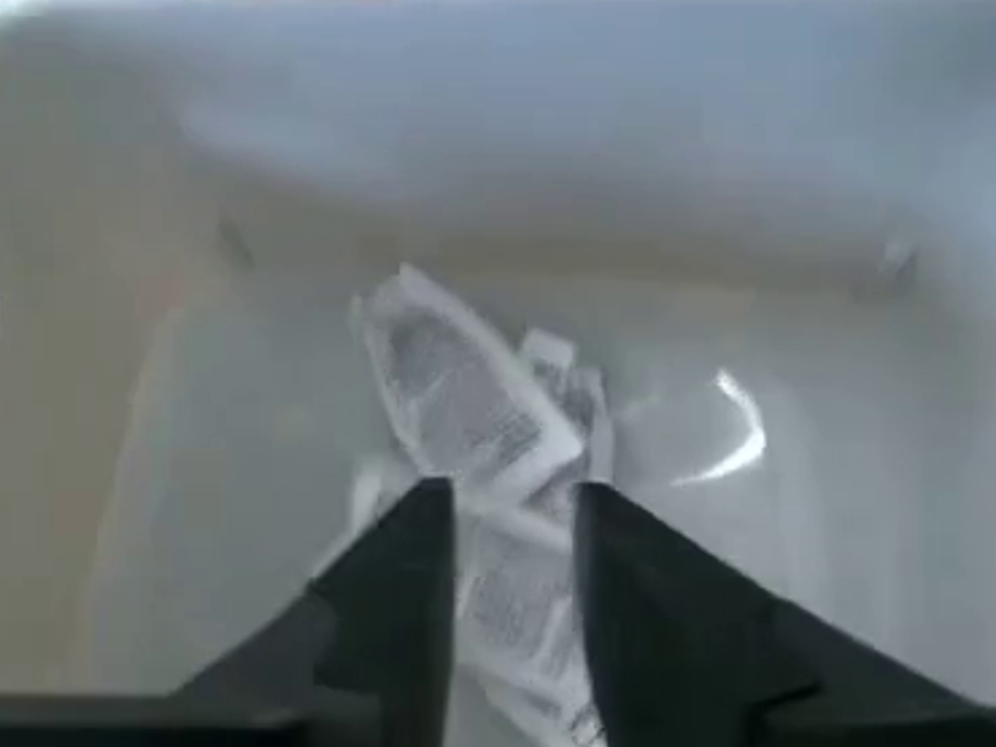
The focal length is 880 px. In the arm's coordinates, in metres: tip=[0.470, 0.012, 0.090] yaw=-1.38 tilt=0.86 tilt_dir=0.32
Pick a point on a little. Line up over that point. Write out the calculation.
Little: at (508, 521)
Where the gripper would land: (551, 638)
Offset right in the image ≈ -0.007 m
Offset up in the image ≈ 0.023 m
Image right, in the arm's axes = (cos(yaw), sin(yaw)) = (cos(-1.38), sin(-1.38)) = (0.190, -0.982)
Image up, in the arm's axes = (-sin(yaw), cos(yaw)) = (0.982, 0.190)
Move = offset right × image right + offset up × image up = -0.007 × (0.190, -0.982) + 0.023 × (0.982, 0.190) = (0.021, 0.011) m
Target = tip + move = (0.470, 0.012) + (0.021, 0.011) = (0.491, 0.023) m
Length of the move = √(0.021² + 0.011²) = 0.024 m
Lined up already (within 0.02 m)? 0.024 ≥ 0.02, so no
